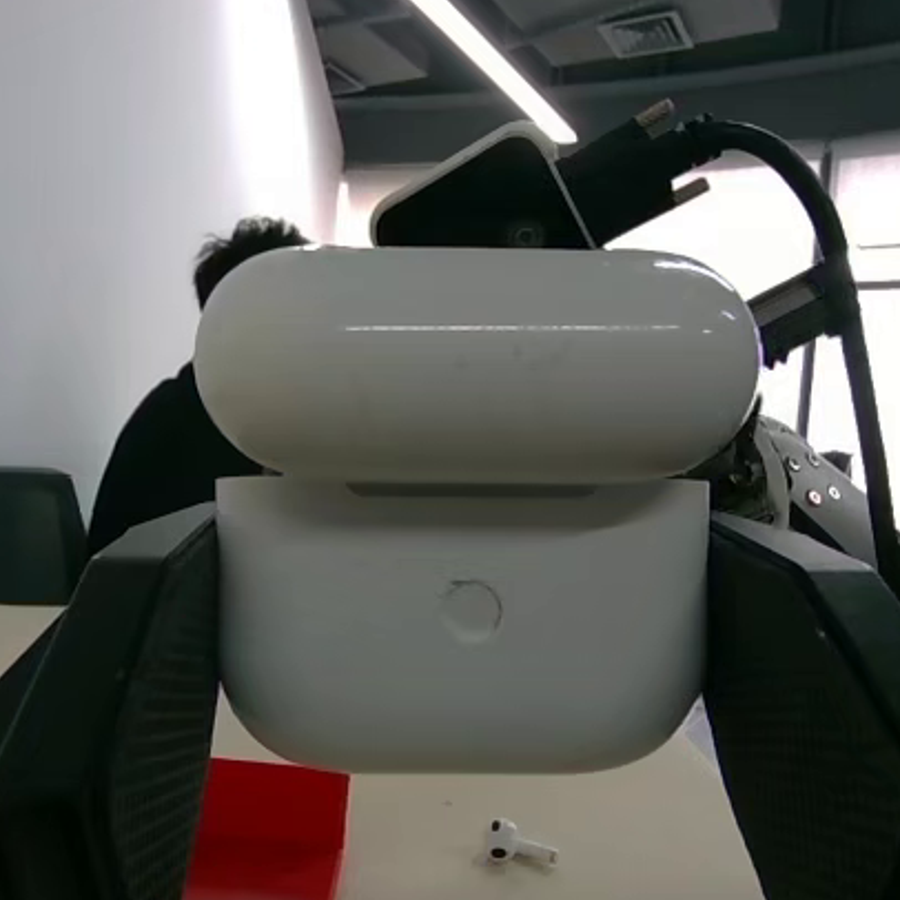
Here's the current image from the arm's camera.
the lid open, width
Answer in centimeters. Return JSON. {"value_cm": 2.1}
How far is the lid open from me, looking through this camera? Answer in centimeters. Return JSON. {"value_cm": 7.5}
